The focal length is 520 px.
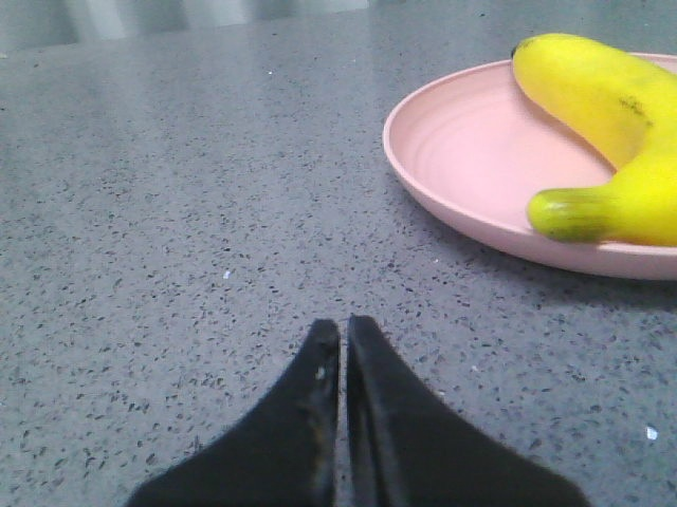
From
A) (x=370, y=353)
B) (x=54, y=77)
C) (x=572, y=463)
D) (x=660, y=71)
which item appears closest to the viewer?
(x=370, y=353)

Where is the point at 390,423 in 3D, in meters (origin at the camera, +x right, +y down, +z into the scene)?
(0.007, 0.026, 0.071)

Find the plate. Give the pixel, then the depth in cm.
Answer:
(465, 158), 27.7 cm

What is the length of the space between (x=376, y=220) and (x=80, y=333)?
13.2 cm

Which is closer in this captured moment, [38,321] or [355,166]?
[38,321]

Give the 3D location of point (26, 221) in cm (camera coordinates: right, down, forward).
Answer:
(-16.4, -0.6, 27.6)

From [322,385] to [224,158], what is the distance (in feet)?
0.831

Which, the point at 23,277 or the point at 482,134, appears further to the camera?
the point at 482,134

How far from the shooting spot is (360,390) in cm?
8.7

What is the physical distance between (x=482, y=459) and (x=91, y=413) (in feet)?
0.486

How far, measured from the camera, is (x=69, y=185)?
307mm

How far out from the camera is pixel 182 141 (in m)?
0.347

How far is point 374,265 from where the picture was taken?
217 mm

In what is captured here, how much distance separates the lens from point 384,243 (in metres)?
0.229

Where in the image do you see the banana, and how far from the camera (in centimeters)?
(608,127), 23.4 centimeters

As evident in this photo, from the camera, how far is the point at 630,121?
0.713 ft

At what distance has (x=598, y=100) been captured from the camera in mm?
240

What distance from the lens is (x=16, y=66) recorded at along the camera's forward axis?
55.3cm

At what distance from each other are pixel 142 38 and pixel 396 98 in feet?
1.233
